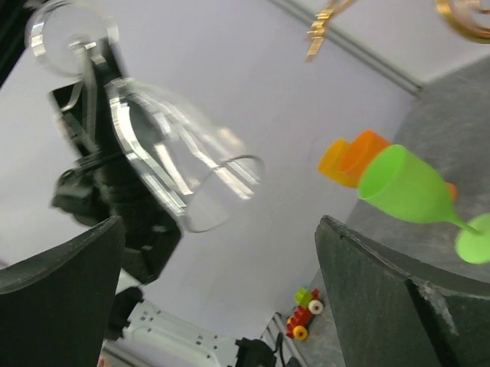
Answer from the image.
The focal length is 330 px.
Operator: does the green cup near x=402, y=185 fall within 60 centimetres of gripper tips
(yes/no)
Robot: Yes
